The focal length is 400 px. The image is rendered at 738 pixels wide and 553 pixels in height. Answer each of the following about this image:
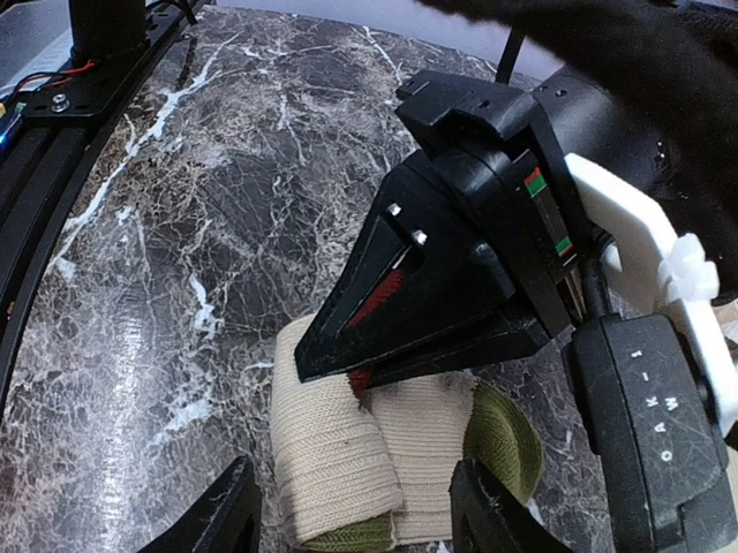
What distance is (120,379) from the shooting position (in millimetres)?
133

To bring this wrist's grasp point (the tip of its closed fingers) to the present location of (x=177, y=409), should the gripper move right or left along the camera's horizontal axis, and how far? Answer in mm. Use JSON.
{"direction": "left", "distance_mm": 69}

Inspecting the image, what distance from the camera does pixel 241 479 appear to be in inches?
3.17

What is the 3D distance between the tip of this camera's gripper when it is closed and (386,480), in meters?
0.03

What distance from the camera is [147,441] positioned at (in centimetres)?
12.4

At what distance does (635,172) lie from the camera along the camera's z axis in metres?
0.10

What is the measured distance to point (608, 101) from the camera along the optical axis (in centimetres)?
9.6

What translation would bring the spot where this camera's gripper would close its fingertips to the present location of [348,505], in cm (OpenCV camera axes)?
(-0.3, 1.8, 1.4)

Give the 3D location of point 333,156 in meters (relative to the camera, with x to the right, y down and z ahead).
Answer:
(-0.015, -0.076, 0.241)

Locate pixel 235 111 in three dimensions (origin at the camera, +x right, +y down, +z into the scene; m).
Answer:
(-0.083, -0.113, 0.245)

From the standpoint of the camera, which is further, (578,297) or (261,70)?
(261,70)

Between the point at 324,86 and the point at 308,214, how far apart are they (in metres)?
0.15

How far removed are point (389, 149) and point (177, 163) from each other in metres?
0.14

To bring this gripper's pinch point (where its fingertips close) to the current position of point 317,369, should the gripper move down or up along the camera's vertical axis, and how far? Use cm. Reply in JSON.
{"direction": "up", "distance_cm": 2.2}

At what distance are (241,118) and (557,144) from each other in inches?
8.57

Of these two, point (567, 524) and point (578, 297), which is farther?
point (567, 524)

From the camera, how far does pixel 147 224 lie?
177 mm

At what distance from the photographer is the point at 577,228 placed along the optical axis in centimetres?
9.3

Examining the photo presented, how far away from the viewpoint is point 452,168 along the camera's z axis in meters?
0.09

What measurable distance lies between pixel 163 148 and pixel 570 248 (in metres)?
0.22

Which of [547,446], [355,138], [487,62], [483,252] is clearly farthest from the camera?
[487,62]

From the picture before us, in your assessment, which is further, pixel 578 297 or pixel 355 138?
pixel 355 138

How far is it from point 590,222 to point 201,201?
0.18 metres

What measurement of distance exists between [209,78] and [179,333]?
212 millimetres

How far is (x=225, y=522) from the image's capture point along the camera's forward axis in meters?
0.07

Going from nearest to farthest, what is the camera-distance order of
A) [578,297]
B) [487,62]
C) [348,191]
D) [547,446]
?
[578,297] < [547,446] < [348,191] < [487,62]

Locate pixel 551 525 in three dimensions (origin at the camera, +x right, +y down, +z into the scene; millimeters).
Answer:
(88, 113, 140)
